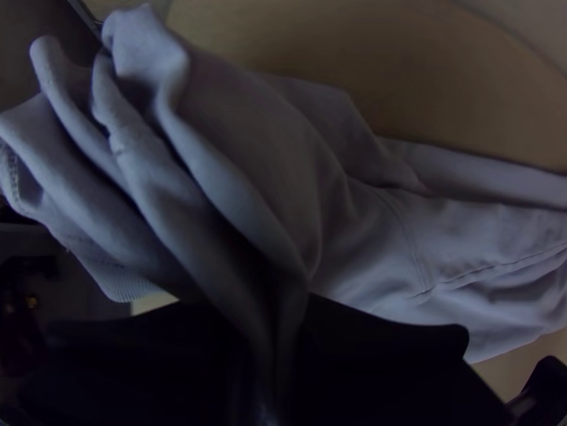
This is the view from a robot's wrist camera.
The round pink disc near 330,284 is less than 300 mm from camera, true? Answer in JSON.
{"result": null}

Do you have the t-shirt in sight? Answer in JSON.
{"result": true}

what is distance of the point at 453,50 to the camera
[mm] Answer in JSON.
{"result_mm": 214}

